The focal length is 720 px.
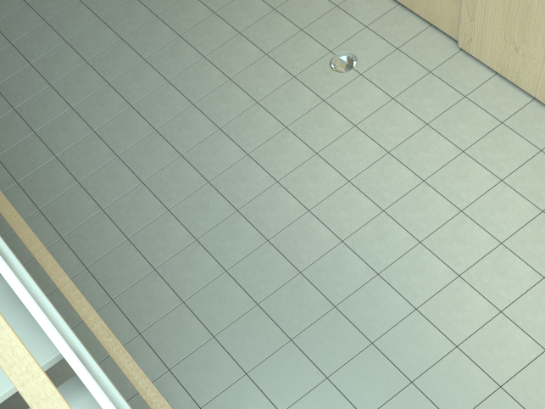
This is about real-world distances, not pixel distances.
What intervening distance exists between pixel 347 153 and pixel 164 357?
1.78 m

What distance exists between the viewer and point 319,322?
13.4ft

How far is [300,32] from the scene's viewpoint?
5639mm

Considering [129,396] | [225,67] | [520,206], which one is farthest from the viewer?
[225,67]

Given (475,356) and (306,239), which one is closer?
(475,356)

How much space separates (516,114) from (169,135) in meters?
2.26

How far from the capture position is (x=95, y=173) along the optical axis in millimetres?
5099

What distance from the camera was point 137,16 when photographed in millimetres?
6055

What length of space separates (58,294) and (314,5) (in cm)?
284

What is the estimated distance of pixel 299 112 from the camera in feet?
16.9

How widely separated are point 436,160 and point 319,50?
130cm

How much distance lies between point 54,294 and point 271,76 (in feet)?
7.02

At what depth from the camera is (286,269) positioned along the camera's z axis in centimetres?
436

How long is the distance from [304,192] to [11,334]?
3.06 metres

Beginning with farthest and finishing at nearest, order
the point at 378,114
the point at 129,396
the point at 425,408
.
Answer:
1. the point at 378,114
2. the point at 129,396
3. the point at 425,408

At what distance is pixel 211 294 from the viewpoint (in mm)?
4324

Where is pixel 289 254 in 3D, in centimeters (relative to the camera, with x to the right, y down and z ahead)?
(10, 30, 443)

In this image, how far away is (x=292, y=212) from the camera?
15.2 ft

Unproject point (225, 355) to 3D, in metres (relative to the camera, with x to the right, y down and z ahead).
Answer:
(-0.27, 0.84, 4.04)

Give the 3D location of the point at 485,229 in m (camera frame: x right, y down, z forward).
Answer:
(1.24, 0.15, 4.32)

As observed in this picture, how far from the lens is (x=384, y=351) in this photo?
12.8 ft

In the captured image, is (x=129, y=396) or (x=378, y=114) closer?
(x=129, y=396)
